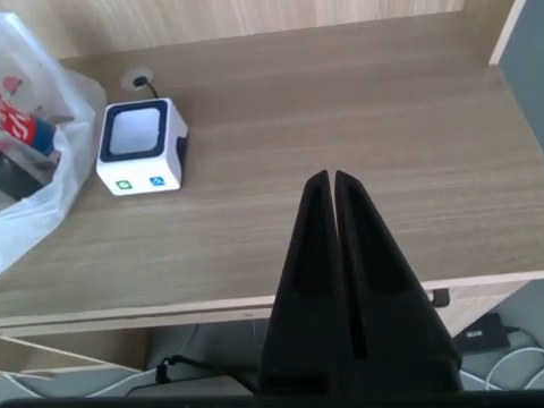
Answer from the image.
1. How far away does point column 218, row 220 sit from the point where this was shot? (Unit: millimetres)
Roughly 473 millimetres from the viewpoint.
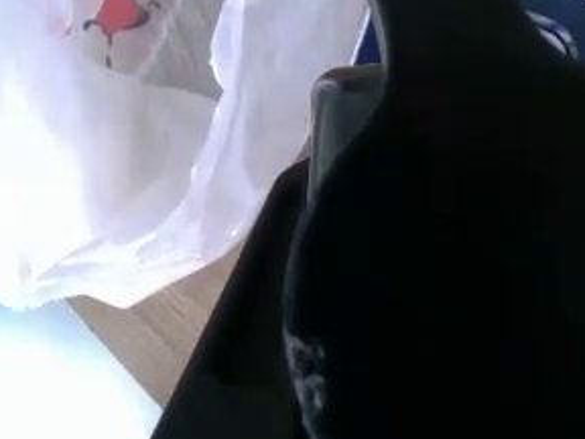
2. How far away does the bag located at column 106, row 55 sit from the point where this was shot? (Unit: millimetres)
Roughly 395 millimetres from the viewpoint.
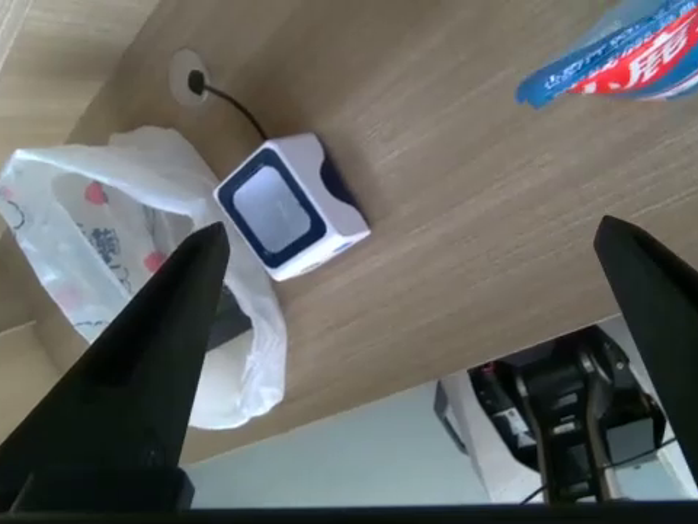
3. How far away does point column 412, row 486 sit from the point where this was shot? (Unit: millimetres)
Roughly 1459 millimetres from the viewpoint.
